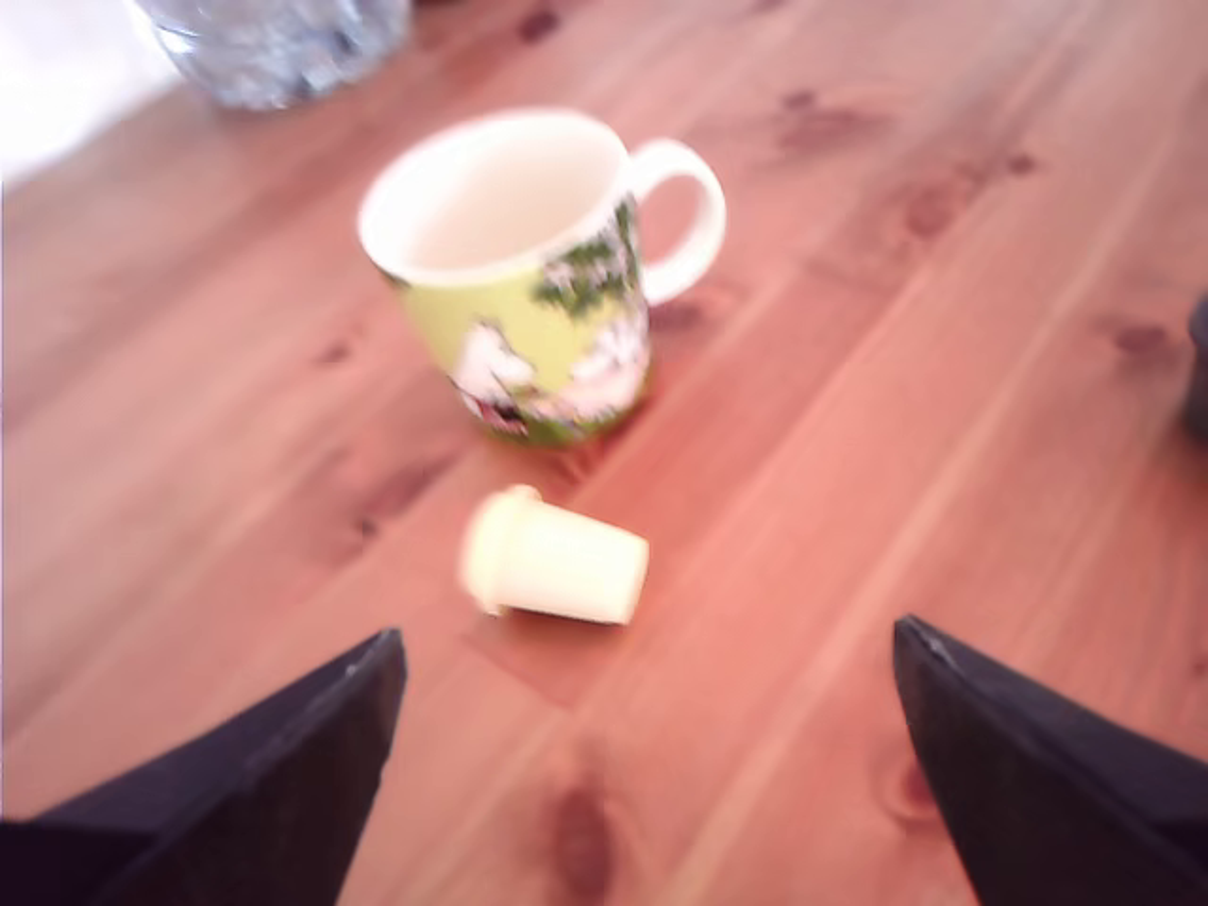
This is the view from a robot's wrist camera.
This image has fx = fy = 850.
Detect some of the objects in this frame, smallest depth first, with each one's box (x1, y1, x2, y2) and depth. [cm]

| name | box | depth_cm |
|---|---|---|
| green moomin mug | [359, 109, 725, 444] | 30.0 |
| clear glass | [136, 0, 410, 109] | 48.5 |

